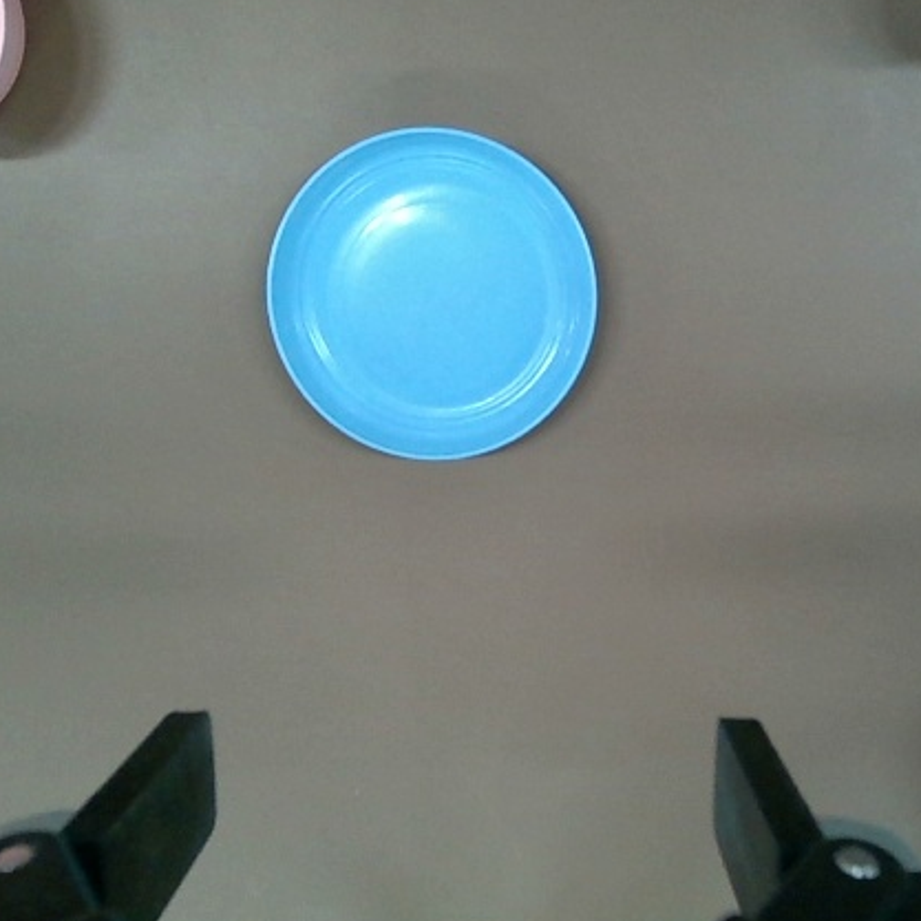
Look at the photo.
Question: Are my finger tips less than 20 centimeters off from the blue plate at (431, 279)?
Answer: no

